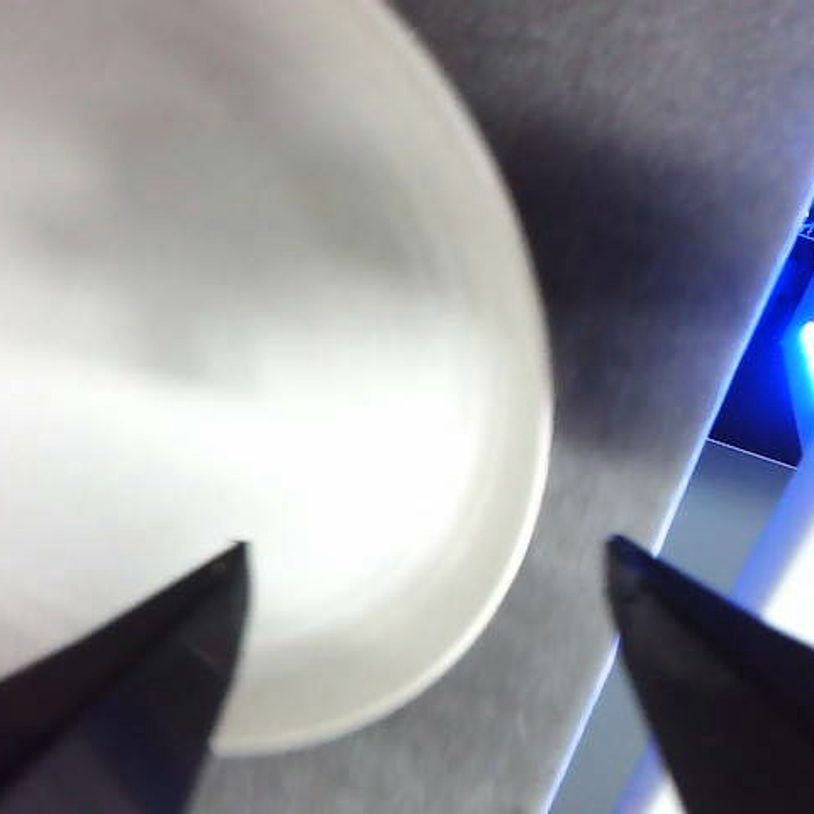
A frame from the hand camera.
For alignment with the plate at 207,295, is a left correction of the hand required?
Yes.
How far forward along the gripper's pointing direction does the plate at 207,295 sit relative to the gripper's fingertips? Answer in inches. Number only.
2.1
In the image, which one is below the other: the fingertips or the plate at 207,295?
The fingertips.
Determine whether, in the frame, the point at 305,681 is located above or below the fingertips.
Below.
